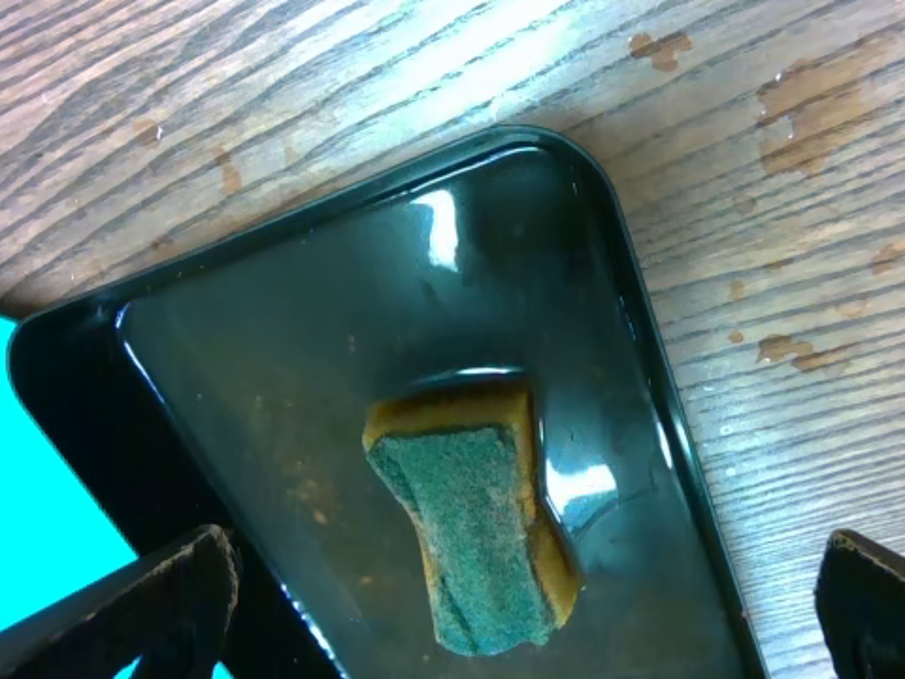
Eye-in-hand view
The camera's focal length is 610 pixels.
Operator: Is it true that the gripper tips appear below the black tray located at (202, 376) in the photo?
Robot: Yes.
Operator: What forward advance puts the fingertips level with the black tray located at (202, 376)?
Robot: 123 millimetres ahead.
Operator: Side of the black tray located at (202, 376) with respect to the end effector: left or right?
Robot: That's left.
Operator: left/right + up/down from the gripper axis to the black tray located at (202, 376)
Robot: It's 117 millimetres to the left and 34 millimetres down in the gripper's frame.
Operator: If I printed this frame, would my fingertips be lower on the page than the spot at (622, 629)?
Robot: No.
